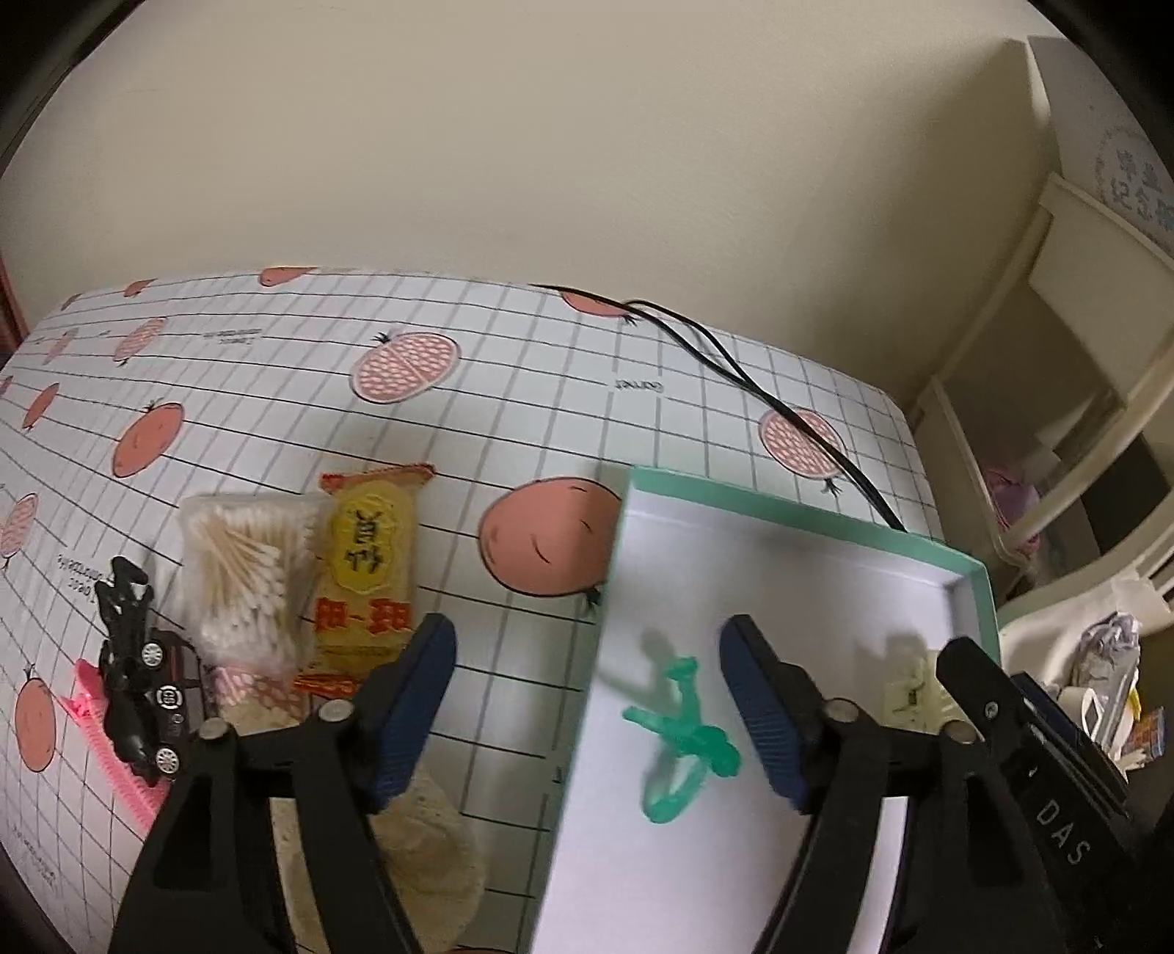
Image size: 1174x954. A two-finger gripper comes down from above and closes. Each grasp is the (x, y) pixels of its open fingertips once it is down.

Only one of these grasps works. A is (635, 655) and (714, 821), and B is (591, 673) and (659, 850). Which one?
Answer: A

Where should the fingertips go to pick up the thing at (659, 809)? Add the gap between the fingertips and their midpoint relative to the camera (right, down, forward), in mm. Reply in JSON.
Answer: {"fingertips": [[616, 775], [738, 707]], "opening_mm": 57, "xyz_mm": [37, 91, 153]}

